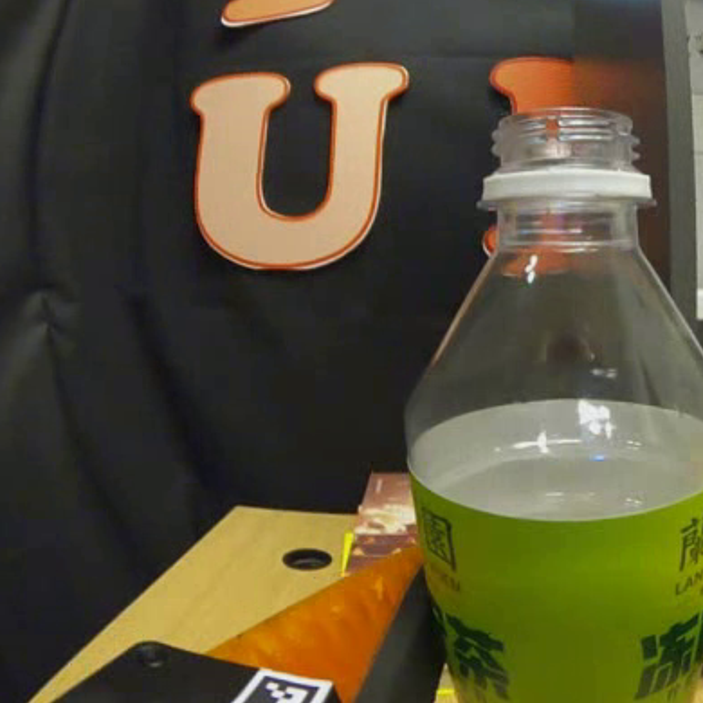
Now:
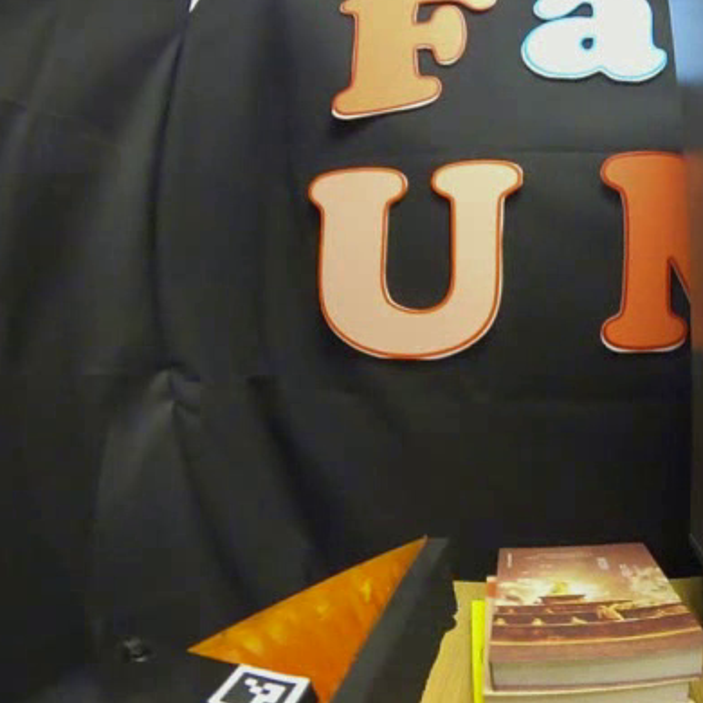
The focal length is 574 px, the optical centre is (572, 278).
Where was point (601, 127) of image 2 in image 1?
[494, 34]
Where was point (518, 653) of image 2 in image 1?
hidden
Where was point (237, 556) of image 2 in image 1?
[114, 489]
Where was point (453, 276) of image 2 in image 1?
[330, 182]
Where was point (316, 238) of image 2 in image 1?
[194, 146]
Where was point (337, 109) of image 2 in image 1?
[227, 16]
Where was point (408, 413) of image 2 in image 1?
[283, 329]
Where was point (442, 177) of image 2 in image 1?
[326, 80]
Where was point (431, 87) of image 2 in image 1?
out of view
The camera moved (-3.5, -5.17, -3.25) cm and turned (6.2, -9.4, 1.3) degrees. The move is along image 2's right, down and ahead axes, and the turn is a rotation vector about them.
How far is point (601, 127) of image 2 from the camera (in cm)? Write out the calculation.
In image 1: (494, 34)
Lens distortion: too large to triangulate
Depth: about 80.0 cm
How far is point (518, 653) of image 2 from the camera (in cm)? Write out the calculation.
In image 1: hidden, so can't triangulate
Depth: about 34.8 cm
